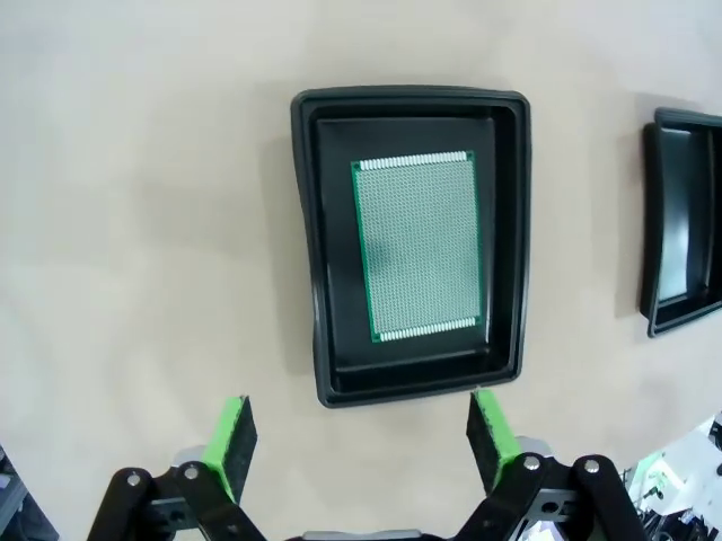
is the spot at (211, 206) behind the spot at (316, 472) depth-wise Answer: nope
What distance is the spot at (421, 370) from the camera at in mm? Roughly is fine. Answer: 273 millimetres
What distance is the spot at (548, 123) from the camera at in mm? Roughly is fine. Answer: 252 millimetres
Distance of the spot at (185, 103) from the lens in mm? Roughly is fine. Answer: 216 millimetres
